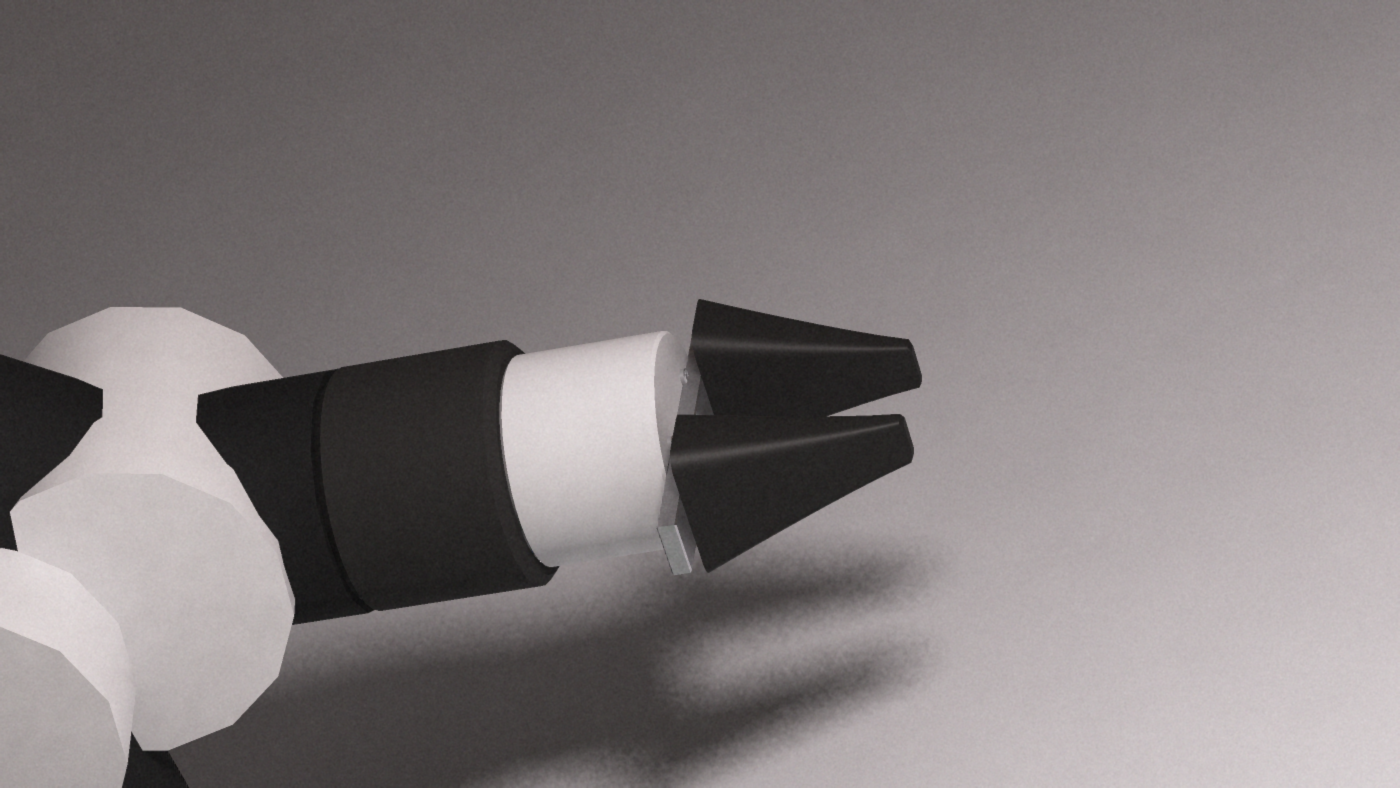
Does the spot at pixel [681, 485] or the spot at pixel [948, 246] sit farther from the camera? the spot at pixel [948, 246]
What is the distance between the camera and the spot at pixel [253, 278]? about 1.9 m
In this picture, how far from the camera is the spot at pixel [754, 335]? about 1.4 m
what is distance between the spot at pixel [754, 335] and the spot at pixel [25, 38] about 1.0 m
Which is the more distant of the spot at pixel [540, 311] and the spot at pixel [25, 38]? the spot at pixel [25, 38]
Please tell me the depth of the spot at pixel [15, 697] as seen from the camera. about 1.3 m
